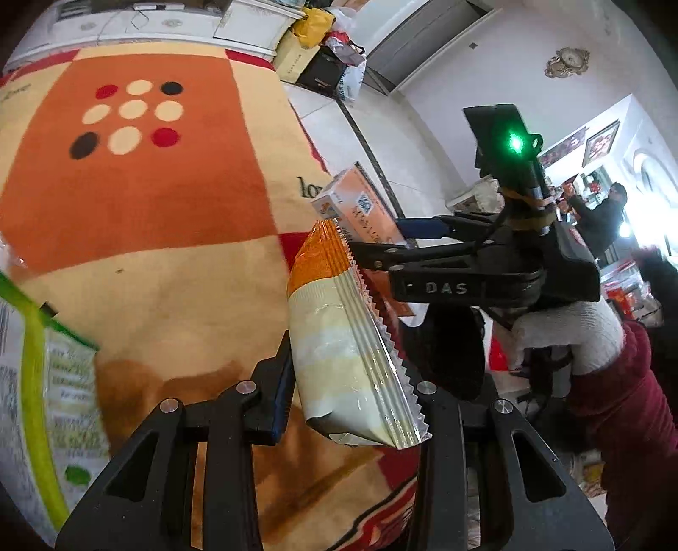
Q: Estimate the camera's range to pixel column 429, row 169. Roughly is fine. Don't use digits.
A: two thousand one hundred seven millimetres
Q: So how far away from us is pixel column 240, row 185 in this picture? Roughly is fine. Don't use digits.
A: two hundred twenty-two millimetres
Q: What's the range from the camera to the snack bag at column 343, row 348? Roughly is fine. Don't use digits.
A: eighty-five millimetres
